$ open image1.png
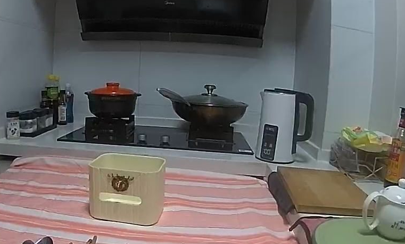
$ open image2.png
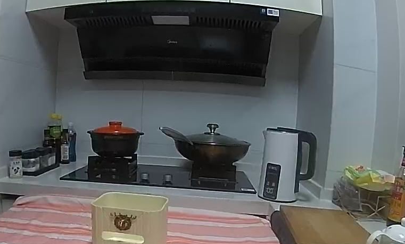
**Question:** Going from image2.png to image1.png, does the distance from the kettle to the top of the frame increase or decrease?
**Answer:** Decrease

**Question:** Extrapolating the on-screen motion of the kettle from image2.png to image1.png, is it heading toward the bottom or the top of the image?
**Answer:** The top

